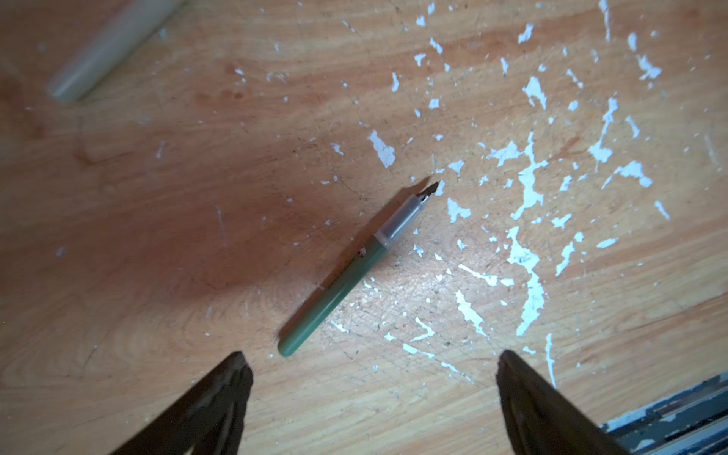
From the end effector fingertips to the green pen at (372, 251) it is 2 inches.
